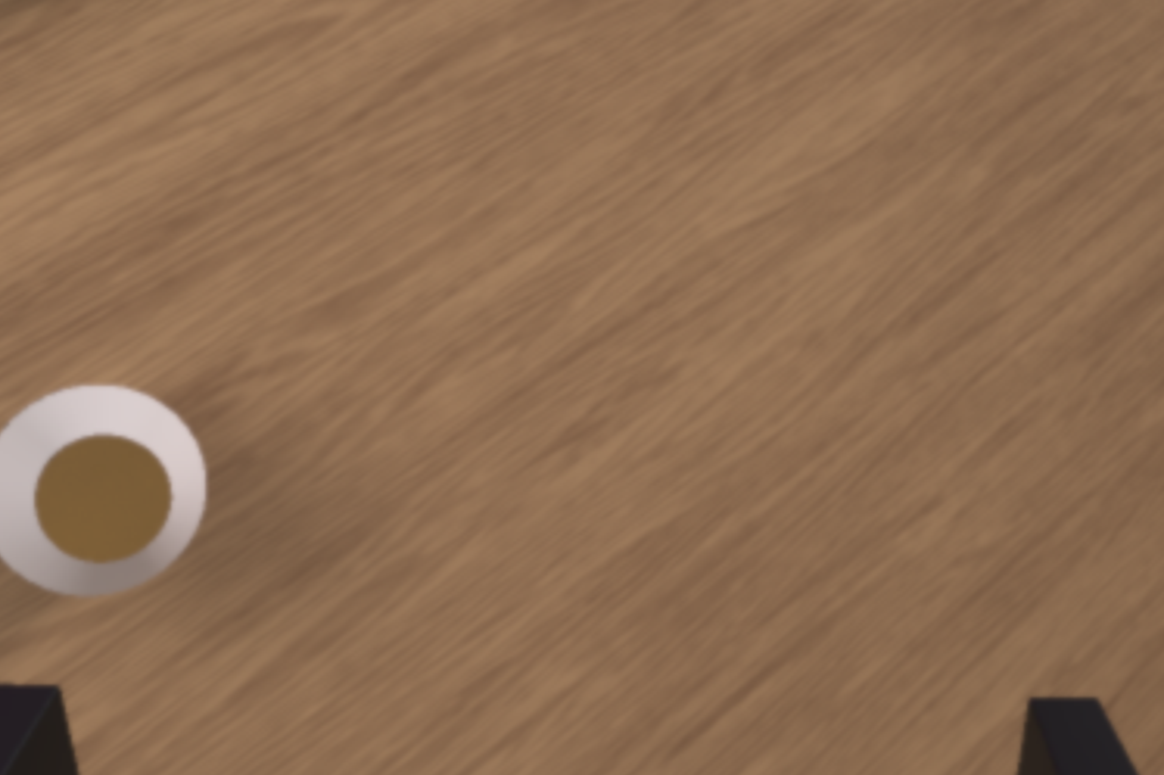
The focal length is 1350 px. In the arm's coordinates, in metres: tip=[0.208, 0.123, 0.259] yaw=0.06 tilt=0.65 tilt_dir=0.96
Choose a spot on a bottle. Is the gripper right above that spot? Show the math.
Bottle: pixel (91, 490)
Where the gripper would land if lowered straight down: (192, 525)
Error right in the image ≈ -0.026 m
Error up in the image ≈ 0.012 m
Image right, in the arm's axes = (cos(yaw), sin(yaw)) = (cos(0.06), sin(0.06)) = (0.998, 0.060)
Image up, in the arm's axes = (-sin(yaw), cos(yaw)) = (-0.060, 0.998)
Move = error right · image right + error up · image up = -0.026 · (0.998, 0.060) + 0.012 · (-0.060, 0.998) = (-0.027, 0.010) m
Goal = tip + move = (0.208, 0.123) + (-0.027, 0.010) = (0.181, 0.133) m
Length of the move = √((-0.027)² + 0.010²) = 0.029 m
Lined up (within 0.02 m)? 0.029 ≥ 0.02, so no
